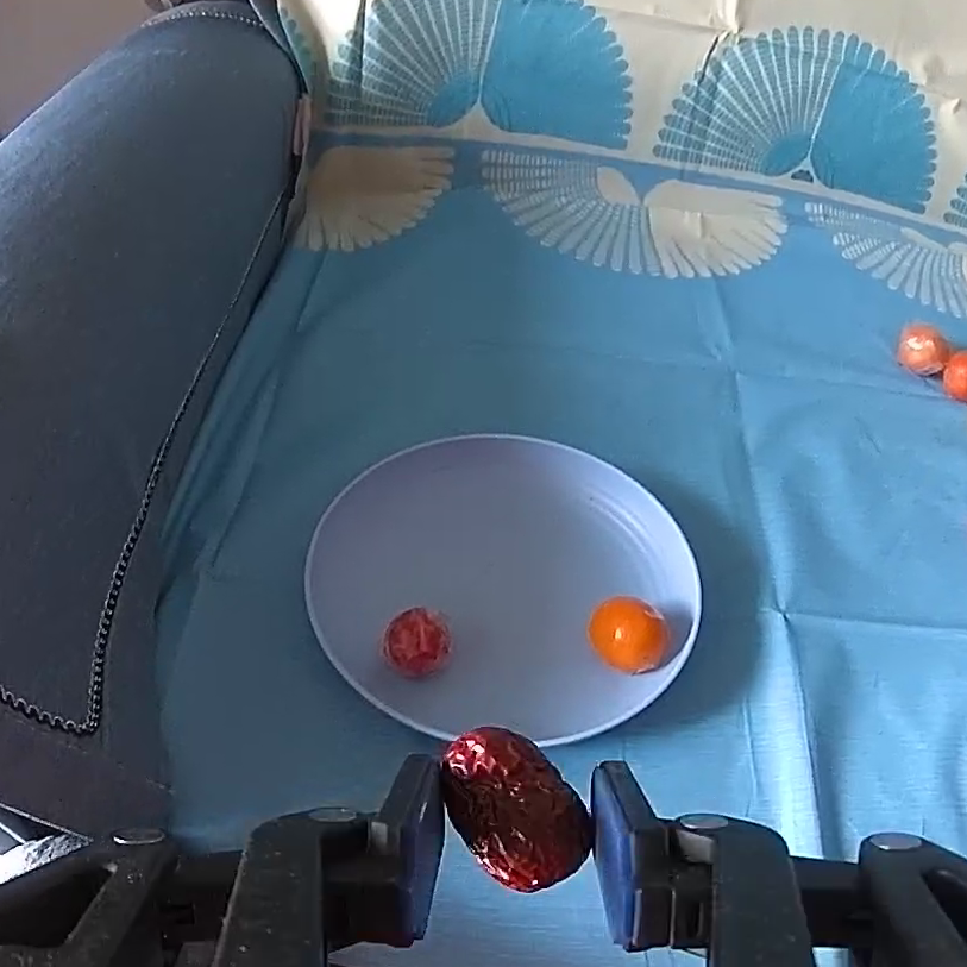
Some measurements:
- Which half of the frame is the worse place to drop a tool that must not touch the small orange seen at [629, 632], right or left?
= right
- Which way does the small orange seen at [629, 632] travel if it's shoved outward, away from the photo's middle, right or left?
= right
